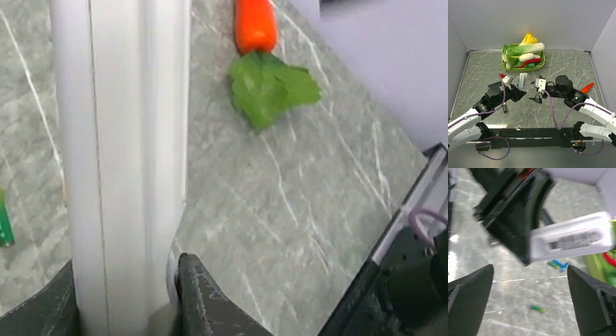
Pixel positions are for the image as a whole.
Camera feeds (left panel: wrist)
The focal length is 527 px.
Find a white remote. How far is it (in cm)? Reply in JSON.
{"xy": [119, 117], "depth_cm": 8.0}
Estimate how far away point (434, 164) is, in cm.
67.9
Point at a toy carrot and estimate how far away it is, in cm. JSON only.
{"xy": [254, 3], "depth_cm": 58.6}
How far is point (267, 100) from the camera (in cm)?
53.3
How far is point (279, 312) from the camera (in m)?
0.45
